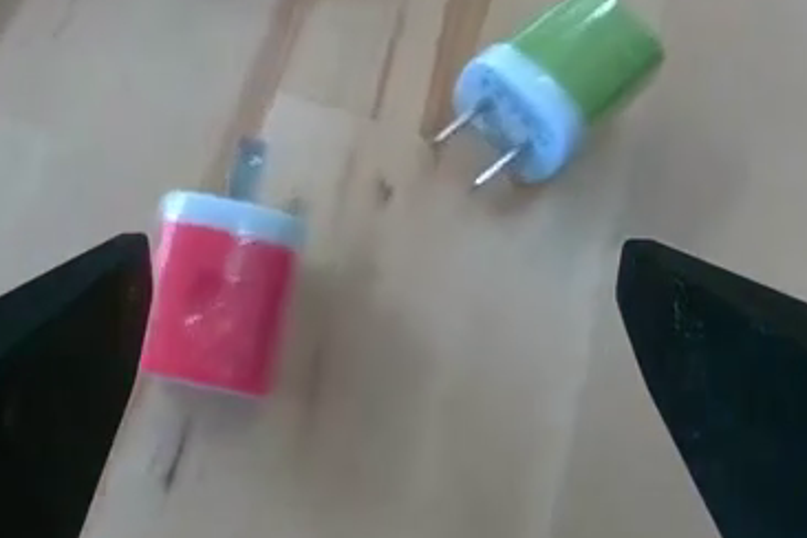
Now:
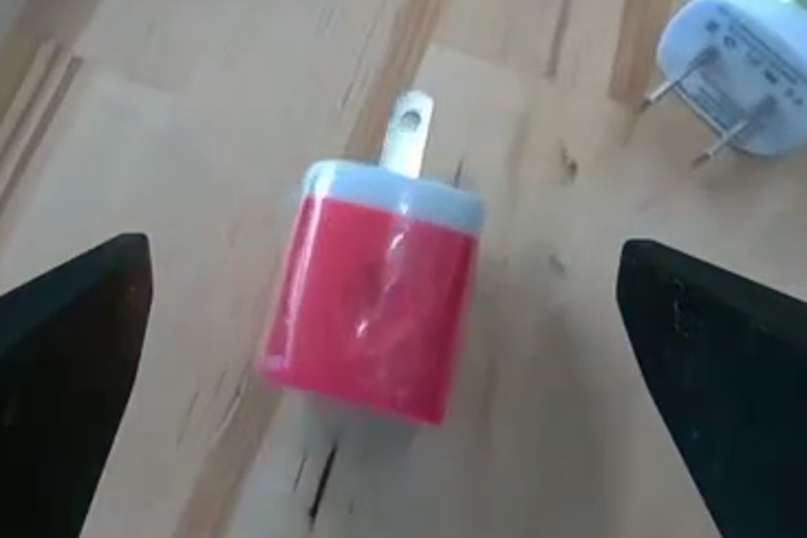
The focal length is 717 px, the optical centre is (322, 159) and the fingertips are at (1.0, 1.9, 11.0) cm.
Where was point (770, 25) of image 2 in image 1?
[521, 85]
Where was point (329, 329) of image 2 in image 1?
[175, 326]
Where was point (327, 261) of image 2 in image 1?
[177, 272]
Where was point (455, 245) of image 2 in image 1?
[278, 259]
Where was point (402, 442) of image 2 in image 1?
[246, 418]
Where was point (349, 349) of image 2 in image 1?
[191, 341]
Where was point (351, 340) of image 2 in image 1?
[190, 334]
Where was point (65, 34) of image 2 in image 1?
out of view
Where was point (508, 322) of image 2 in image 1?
[336, 318]
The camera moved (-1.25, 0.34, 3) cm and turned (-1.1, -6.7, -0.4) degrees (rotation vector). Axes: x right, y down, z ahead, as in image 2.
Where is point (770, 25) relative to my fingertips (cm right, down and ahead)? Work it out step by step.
Same point in image 1: (521, 85)
Lens distortion: small
With the camera's turn undone = (521, 85) rotated by (1.1, 6.7, 0.4) degrees = (616, 69)
Disparity in x = 616 − 770 = -154 px
Pixels from centre = 616 − 322 = 294 px
Depth = (focal length × move right − pixels from centre × move ahead) ÷ disparity = (717 × (-1.25) − 294 × 3) ÷ (-154) = (-896.25 − 882) ÷ (-154) = -1778.25 ÷ (-154) = 11.5 cm
Right of the camera ≈ 7.3 cm
Down from the camera ≈ -2.2 cm
From the fingertips = (right, down, depth) − fingertips = (7.3, -2.2, 11.5) − (1.0, 1.9, 11.0) = (6.3, -4.1, 0.5) cm
Would the fingertips close on that exact spot? no
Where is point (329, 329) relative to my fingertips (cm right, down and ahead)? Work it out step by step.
Same point in image 1: (175, 326)
Lens distortion: small
With the camera's turn undone = (175, 326) rotated by (1.1, 6.7, 0.4) degrees = (260, 308)
Disparity in x = 260 − 329 = -69 px
Pixels from centre = 260 − 322 = -62 px
Depth = (focal length × move right − pixels from centre × move ahead) ÷ disparity = (717 × (-1.25) − (-62) × 3) ÷ (-69) = (-896.25 − (-186)) ÷ (-69) = -710.25 ÷ (-69) = 10.3 cm
Right of the camera = (x − centre x) × depth ÷ focal length = (329 − 322) × 10.3 ÷ 717 = 0.1 cm
Down from the camera = (y − centre y) × depth ÷ focal length = (329 − 159) × 10.3 ÷ 717 = 2.4 cm
From the fingertips = (right, down, depth) − fingertips = (0.1, 2.4, 10.3) − (1.0, 1.9, 11.0) = (-0.9, 0.5, -0.7) cm
Would the fingertips close on that exact spot? yes
